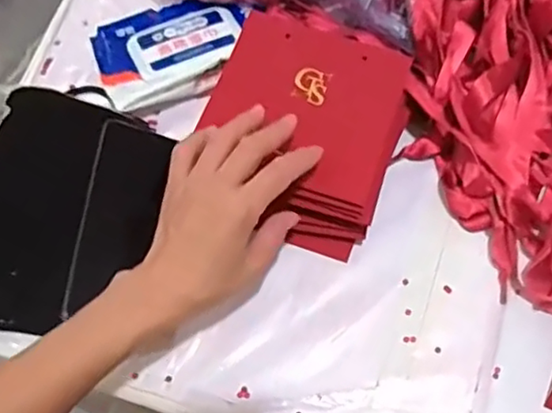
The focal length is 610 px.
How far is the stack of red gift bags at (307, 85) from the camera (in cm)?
49.5
